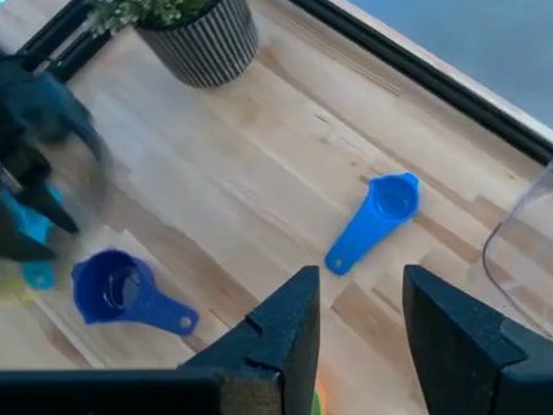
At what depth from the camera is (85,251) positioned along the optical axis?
53.0 centimetres

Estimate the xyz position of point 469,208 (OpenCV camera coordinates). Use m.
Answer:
(0.215, 0.001, 0.441)

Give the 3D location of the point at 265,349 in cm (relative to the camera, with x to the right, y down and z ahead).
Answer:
(-0.1, 2.2, 6.4)

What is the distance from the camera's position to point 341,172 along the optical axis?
0.485 meters

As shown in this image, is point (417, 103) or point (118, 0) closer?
point (118, 0)

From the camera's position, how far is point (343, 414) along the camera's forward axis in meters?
0.416

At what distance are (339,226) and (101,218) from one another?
29.3 cm

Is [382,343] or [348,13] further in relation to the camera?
[348,13]

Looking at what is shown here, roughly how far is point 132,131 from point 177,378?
0.566m

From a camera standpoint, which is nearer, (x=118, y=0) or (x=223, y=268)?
(x=118, y=0)

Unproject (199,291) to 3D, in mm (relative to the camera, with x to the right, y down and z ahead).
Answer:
(-86, 96, 485)

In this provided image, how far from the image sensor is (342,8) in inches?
20.99

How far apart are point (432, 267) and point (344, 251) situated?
9.6 centimetres

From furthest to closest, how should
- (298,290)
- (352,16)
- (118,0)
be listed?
(352,16) > (118,0) > (298,290)

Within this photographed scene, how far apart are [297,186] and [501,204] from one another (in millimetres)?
231

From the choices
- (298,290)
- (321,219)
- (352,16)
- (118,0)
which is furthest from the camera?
(352,16)

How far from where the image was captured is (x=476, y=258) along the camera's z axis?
42.5 cm

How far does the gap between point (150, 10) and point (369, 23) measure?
0.866ft

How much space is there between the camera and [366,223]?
0.442m

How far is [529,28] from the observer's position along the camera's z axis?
4.534ft

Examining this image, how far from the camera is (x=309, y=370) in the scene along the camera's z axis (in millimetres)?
84

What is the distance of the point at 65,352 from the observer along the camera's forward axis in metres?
0.500

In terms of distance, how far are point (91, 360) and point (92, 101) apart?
33.1cm
